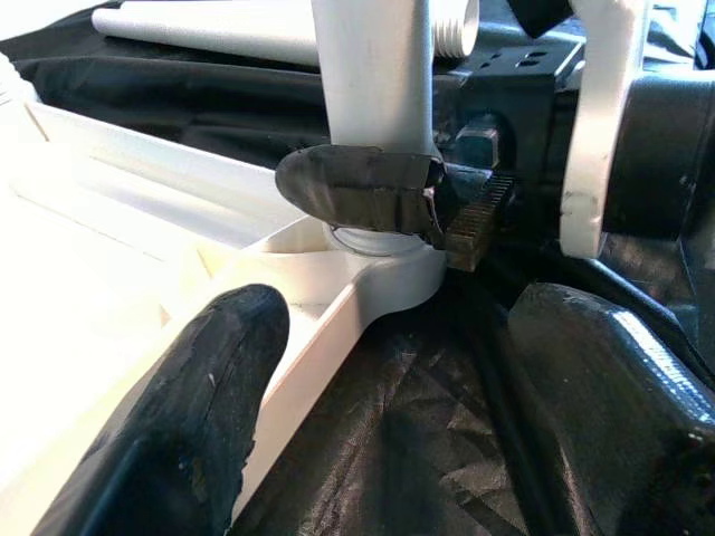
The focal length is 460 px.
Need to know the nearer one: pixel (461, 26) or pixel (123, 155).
pixel (123, 155)
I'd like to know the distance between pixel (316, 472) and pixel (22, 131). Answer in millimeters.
263
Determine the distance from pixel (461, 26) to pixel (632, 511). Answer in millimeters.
327
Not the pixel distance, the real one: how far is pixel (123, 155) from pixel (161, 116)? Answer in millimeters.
105
